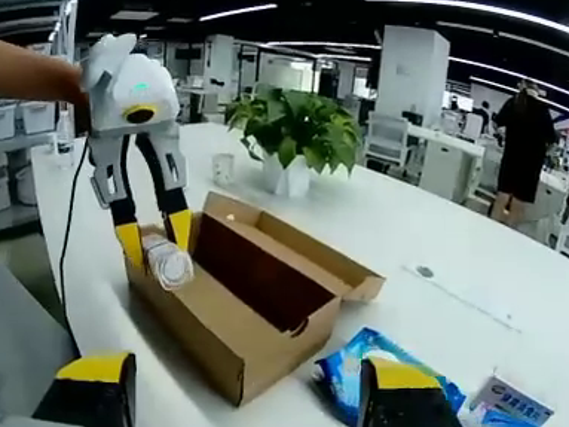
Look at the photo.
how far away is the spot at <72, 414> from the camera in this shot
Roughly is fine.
The spot at <72, 414> sits about 0.06 m away.
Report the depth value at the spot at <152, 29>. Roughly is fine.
It's about 5.21 m away.
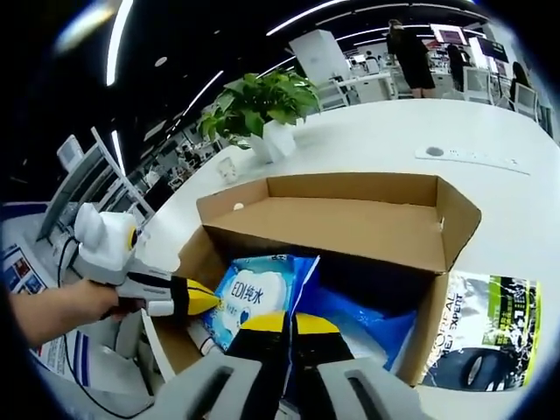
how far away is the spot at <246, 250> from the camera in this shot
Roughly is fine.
The spot at <246, 250> sits about 0.21 m away.
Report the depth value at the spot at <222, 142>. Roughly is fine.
It's about 4.86 m away.
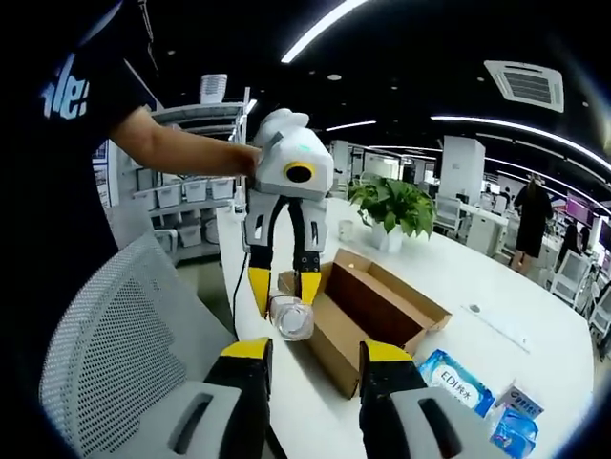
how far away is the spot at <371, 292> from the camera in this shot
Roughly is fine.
The spot at <371, 292> sits about 0.40 m away.
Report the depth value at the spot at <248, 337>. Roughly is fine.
It's about 0.38 m away.
